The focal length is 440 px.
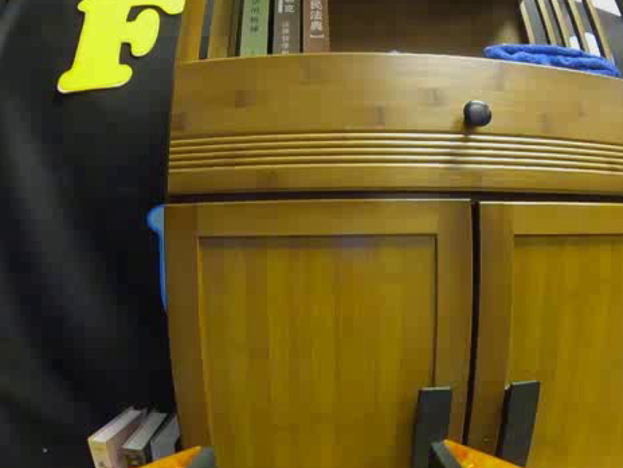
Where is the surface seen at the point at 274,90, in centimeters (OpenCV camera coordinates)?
(-3.5, -15.4, 38.7)

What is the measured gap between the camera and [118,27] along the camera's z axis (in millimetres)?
823

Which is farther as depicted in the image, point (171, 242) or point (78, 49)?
point (78, 49)

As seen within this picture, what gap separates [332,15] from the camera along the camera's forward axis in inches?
30.40

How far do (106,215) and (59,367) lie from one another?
39.9 centimetres

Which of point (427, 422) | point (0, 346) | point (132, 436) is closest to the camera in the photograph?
point (427, 422)

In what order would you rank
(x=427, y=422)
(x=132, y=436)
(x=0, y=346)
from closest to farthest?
1. (x=427, y=422)
2. (x=132, y=436)
3. (x=0, y=346)

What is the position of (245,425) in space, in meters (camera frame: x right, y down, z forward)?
(-0.067, 0.215, 0.384)

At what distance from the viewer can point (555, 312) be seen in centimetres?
36.7

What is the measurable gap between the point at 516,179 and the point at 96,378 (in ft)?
2.924

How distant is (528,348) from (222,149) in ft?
1.193

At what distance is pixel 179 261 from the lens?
0.383m

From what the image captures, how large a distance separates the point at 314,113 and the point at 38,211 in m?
0.728

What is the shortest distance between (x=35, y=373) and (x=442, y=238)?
0.909 metres

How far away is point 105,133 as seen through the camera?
2.687 feet

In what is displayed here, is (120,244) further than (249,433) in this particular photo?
Yes

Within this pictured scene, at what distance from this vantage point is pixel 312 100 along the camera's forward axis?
384mm

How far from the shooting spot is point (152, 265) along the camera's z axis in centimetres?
81.9

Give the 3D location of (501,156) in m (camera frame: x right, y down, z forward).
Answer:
(0.178, -0.084, 0.371)

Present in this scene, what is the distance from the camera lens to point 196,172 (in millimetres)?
384

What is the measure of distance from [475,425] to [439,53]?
0.750m

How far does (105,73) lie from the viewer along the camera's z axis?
81.6 centimetres
